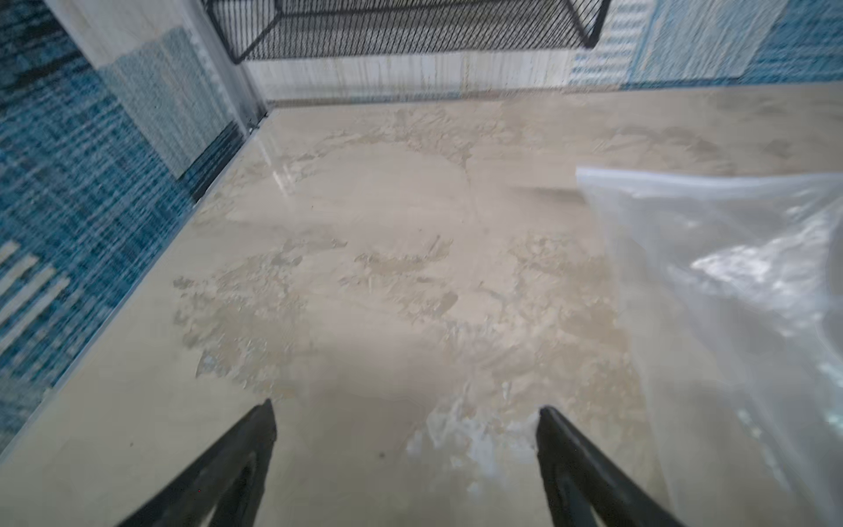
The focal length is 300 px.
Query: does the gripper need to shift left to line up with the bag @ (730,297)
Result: no
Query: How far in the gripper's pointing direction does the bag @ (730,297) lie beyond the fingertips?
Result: 8.4 centimetres in the pointing direction.
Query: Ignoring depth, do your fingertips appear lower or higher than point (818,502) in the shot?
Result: The fingertips are higher in the shot.
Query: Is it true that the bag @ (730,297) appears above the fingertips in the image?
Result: Yes.
